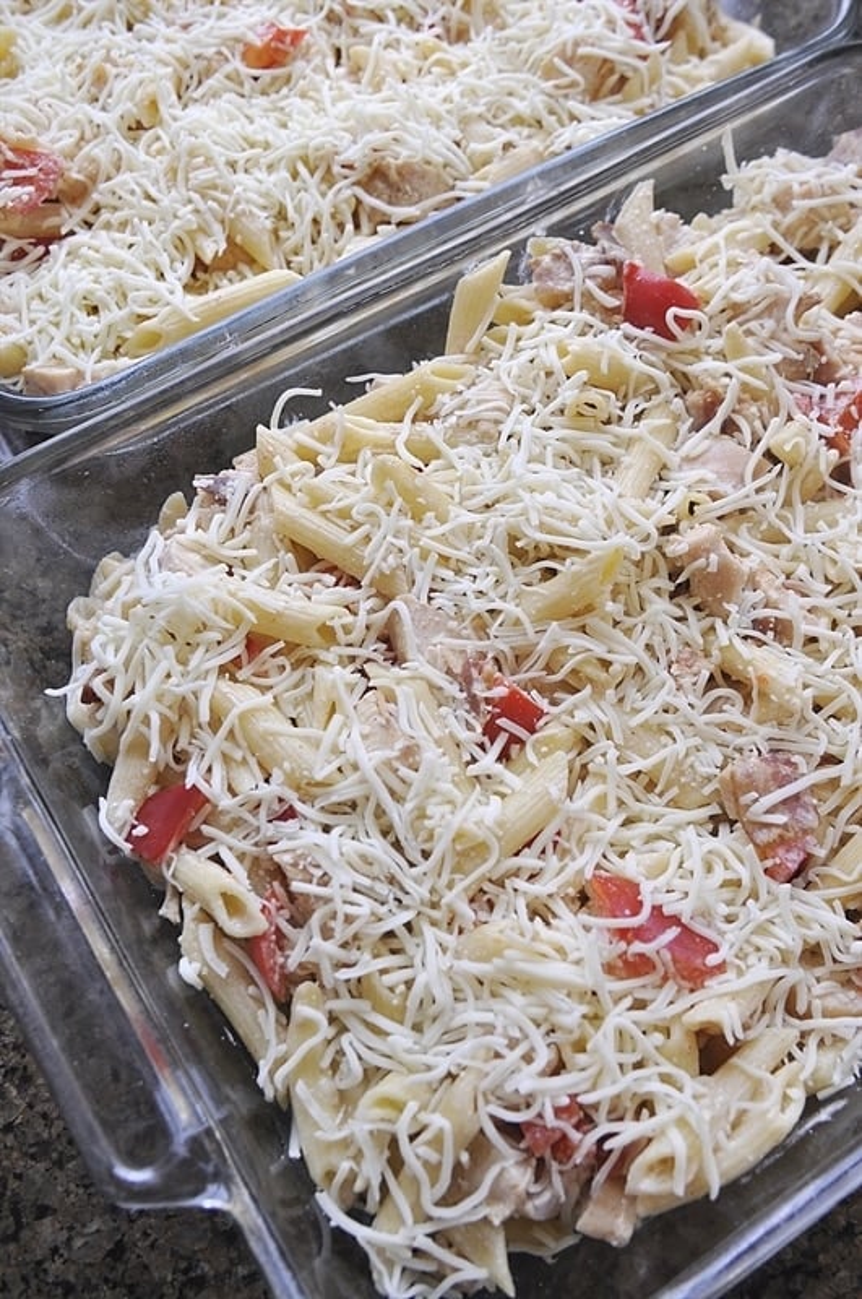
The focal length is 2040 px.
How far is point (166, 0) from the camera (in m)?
0.619
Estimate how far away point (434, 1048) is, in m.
0.426
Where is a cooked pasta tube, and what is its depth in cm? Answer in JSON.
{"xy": [203, 312], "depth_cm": 54.6}
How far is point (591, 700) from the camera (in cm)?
46.5
